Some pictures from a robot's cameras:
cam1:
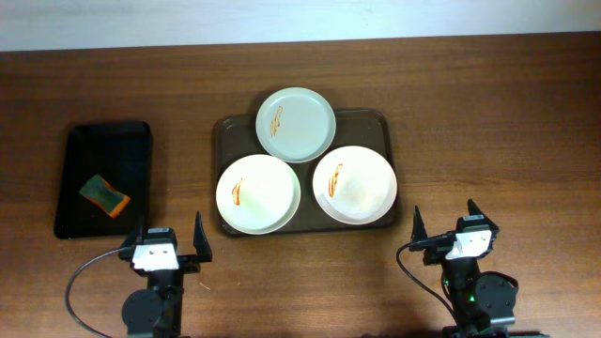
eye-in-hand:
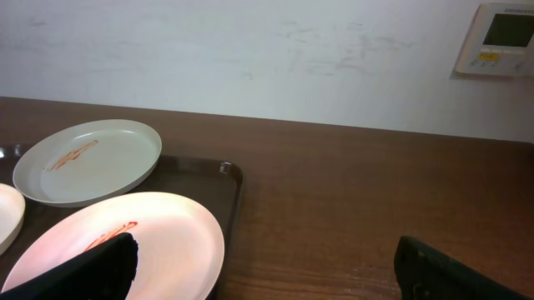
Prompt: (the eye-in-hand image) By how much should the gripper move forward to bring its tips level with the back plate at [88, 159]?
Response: 11.7 in

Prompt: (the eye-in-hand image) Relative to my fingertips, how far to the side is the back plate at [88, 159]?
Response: 10.8 in to the left

